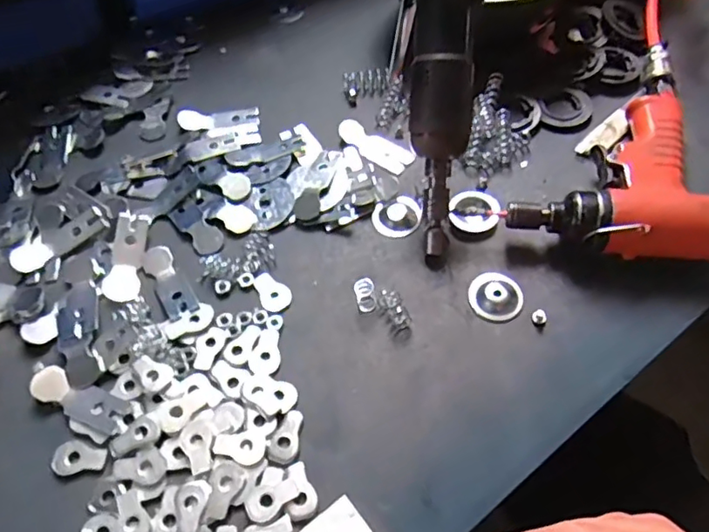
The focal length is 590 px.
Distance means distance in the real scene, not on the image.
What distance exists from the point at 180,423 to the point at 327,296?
0.382 feet

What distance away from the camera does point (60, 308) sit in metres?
0.383

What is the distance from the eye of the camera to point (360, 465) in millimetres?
325

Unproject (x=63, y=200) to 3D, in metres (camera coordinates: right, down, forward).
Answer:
(-0.211, -0.048, 0.432)

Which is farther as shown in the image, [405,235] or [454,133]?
[405,235]

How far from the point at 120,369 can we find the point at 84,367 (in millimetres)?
21

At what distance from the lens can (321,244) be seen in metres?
0.404

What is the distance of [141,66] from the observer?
1.680 feet

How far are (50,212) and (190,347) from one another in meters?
0.159

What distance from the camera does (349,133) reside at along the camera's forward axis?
45.7 centimetres

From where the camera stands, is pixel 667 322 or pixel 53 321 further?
pixel 53 321

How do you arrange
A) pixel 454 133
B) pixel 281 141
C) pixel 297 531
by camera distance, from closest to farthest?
pixel 297 531
pixel 454 133
pixel 281 141

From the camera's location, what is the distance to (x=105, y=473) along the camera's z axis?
325mm

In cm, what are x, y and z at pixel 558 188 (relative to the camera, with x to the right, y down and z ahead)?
(14.7, -5.6, 41.8)

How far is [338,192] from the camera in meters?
0.419

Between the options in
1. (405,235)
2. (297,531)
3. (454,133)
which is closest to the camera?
(297,531)

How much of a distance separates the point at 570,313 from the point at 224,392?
0.218 meters

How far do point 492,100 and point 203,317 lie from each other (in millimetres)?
268

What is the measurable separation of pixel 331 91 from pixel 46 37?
0.790 ft

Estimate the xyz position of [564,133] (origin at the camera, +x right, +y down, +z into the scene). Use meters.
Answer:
(0.161, -0.101, 0.444)

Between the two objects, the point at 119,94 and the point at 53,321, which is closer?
the point at 53,321

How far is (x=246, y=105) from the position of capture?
48.4cm

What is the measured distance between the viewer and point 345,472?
32.2 centimetres
